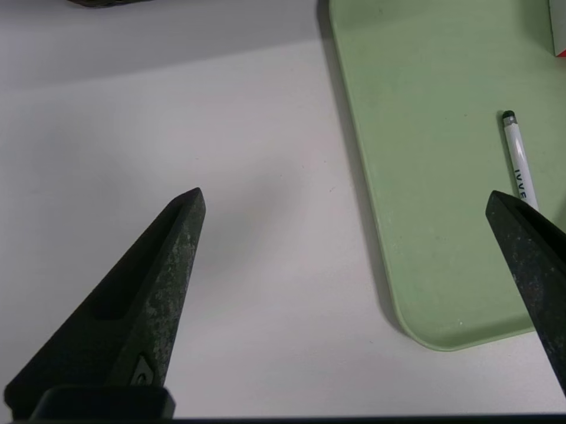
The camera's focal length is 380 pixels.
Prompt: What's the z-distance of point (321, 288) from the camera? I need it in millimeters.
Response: approx. 252 mm

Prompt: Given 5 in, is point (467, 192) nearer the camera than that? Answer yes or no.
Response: no

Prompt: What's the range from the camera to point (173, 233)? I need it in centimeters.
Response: approx. 10.0 cm

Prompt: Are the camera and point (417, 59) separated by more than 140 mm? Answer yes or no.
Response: yes

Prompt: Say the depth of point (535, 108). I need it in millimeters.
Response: approx. 258 mm

